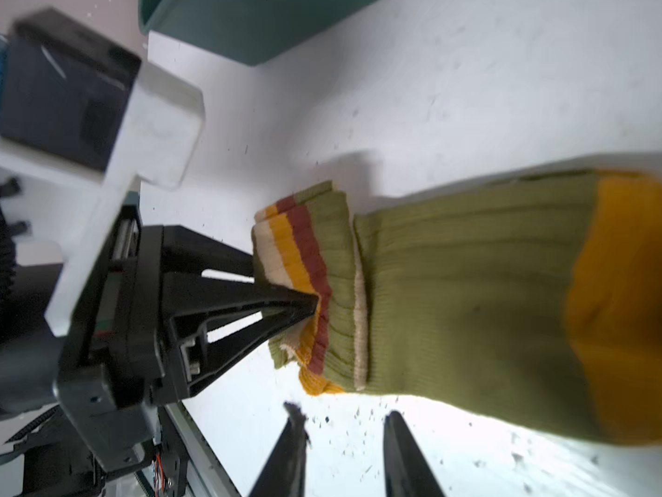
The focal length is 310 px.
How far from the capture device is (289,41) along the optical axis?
0.22 metres

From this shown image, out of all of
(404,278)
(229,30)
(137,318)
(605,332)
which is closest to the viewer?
(605,332)

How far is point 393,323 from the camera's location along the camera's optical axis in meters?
0.15

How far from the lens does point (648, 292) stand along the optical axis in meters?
0.08

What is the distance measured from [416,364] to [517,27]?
0.13 metres

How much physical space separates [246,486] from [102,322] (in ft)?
0.77

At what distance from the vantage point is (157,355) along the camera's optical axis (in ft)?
0.38

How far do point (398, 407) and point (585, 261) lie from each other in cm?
10.6

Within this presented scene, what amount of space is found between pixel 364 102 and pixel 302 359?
13.9 cm

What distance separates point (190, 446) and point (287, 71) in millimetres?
391

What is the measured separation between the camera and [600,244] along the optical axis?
0.09 meters

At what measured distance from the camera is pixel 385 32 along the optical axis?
0.16m

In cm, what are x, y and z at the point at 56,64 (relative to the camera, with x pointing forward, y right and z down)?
(8.1, -6.9, -4.3)

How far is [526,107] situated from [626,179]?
41 mm

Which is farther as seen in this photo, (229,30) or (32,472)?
(32,472)

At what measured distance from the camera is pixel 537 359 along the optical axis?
0.10 meters

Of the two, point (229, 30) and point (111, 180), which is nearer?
point (111, 180)

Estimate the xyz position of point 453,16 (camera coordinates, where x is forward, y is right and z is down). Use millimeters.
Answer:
(133, 53, -94)

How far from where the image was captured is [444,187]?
13.6cm

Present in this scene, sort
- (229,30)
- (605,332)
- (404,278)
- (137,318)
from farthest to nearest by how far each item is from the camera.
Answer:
(229,30), (404,278), (137,318), (605,332)

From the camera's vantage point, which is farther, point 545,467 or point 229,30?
point 229,30

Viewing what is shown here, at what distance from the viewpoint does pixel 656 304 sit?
81mm

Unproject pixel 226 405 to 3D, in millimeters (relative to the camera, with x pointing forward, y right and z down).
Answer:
(309, -101, 143)
